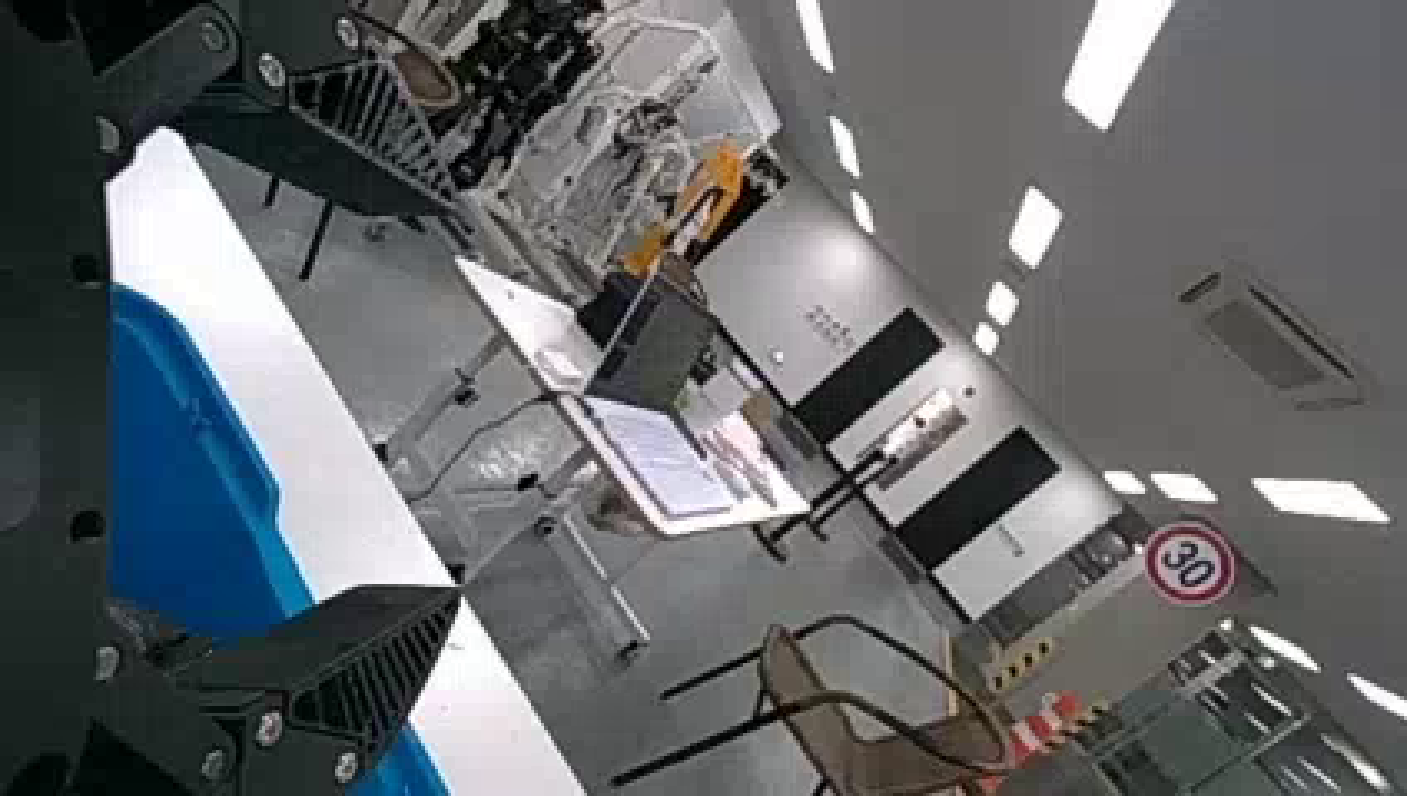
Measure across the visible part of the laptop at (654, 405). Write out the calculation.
True size ≈ 35.8 cm
Edge pixels: (642, 288), (667, 516)
Size in the image = sqrt((667 - 642)^2 + (516 - 288)^2) = 229 px
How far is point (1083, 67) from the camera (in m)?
3.040
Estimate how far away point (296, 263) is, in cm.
228.9
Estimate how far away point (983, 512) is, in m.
8.409
